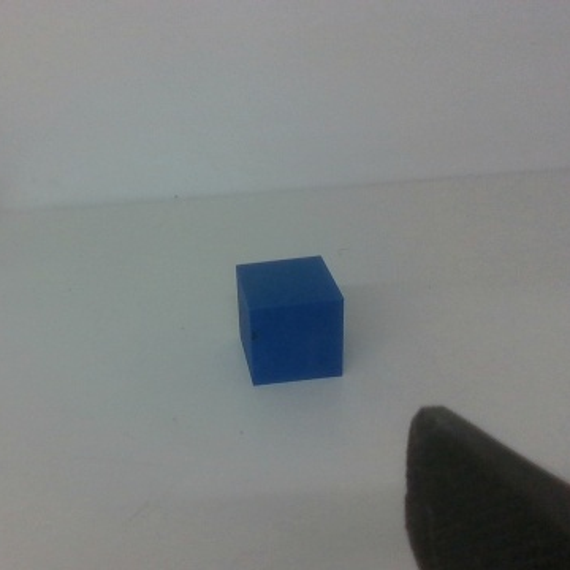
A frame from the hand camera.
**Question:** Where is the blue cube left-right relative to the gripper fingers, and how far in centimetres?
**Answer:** 5.9 right

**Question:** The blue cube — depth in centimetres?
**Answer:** 37.8

